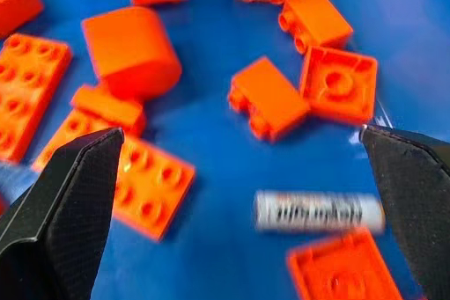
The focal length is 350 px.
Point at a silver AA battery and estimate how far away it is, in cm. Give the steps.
Pixel: (309, 212)
Edges: (319, 231), (320, 194)
Size in pixels = √((320 - 319)² + (231 - 194)²) = 37 px
True size ≈ 1.4 cm
Depth = focal length · true size / size in pixels = 350 · 1.4 / 37 = 13.2 cm
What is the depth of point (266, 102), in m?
0.15
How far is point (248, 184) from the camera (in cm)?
14.6
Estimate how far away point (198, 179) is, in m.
0.15
